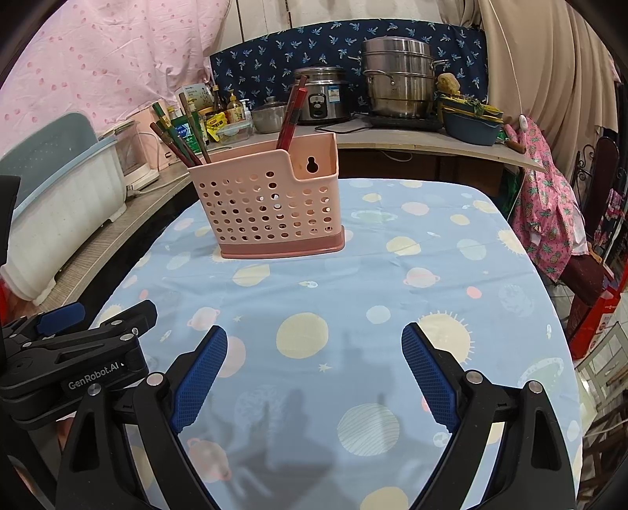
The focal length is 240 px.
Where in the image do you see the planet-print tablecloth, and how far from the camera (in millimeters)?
(353, 275), 286 millimeters

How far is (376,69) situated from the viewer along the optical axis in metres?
0.634

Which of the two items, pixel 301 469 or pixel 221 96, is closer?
pixel 301 469

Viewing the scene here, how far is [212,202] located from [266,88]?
115.1cm

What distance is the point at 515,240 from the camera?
29.3 cm

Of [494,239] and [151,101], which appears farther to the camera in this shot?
[151,101]

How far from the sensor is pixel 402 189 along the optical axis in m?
0.445

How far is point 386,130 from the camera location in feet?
2.464

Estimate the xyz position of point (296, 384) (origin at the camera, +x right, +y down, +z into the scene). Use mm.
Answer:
(-16, 107, 198)

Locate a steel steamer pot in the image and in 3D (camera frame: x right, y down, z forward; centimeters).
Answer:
(400,82), at (29.3, -61.9, 62.6)

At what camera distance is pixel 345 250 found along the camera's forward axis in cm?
32.2

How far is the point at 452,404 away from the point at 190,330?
27.6 centimetres

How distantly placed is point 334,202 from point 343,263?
0.249 feet

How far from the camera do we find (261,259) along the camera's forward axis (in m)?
0.333

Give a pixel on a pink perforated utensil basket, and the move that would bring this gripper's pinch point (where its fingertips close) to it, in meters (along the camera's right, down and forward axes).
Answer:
[271,204], offset (-0.054, -0.108, 0.155)

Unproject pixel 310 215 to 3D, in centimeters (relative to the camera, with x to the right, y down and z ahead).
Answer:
(-0.6, -5.9, 29.6)

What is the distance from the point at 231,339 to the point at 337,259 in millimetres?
163

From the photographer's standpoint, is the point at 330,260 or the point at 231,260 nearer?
the point at 330,260

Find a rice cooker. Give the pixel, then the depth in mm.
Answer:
(322,98), 799 mm

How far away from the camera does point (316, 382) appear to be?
7.76 inches

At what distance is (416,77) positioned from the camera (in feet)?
1.974
